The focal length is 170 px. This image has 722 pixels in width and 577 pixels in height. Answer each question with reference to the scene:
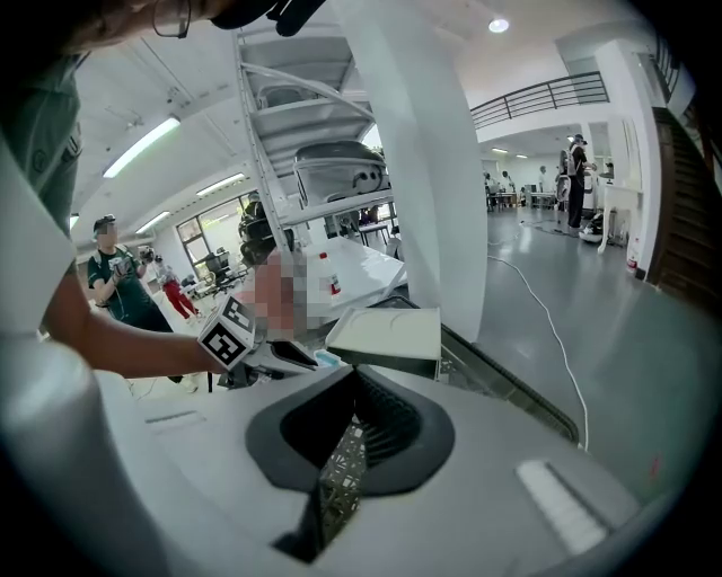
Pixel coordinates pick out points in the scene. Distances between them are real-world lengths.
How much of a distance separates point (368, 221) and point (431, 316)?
394.3cm

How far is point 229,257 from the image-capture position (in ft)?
12.568

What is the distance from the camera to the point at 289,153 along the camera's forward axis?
869 millimetres

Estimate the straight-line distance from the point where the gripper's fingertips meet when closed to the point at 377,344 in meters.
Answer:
0.246

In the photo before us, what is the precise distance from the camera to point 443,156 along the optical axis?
0.373 m

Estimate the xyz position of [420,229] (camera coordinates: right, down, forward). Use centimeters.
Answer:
(19.7, -17.5, 51.5)

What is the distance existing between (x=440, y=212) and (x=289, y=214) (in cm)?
49.7

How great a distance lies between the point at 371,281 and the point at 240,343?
2.388ft

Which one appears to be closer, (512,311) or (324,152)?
(324,152)

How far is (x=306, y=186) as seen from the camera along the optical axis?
0.592 meters

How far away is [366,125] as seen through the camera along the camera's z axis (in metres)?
0.732

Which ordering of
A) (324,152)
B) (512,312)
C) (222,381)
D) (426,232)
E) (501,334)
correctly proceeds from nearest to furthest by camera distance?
(222,381)
(426,232)
(324,152)
(501,334)
(512,312)

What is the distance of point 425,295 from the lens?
2.027ft

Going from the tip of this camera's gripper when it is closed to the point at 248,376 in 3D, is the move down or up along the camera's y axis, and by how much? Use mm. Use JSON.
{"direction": "down", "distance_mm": 101}

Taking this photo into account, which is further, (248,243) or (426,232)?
(248,243)

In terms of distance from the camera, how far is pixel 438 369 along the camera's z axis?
0.890ft

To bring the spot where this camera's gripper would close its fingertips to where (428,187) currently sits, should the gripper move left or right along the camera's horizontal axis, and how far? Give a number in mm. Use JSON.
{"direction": "right", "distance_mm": 194}

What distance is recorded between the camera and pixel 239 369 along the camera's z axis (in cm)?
21.2

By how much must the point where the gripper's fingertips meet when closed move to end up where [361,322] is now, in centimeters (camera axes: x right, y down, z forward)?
(1.4, 4.5, 31.0)

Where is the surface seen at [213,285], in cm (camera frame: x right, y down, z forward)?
(-379.5, 5.3, 367.1)

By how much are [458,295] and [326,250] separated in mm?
1466

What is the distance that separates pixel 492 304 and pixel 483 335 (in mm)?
311

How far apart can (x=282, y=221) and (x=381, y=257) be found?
75.3 centimetres

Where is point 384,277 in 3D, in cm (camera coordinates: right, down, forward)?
(13.2, -3.1, 88.1)

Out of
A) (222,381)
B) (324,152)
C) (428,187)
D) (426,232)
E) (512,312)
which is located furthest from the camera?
(512,312)

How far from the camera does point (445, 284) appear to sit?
1.699 ft

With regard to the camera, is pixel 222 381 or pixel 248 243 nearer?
pixel 222 381
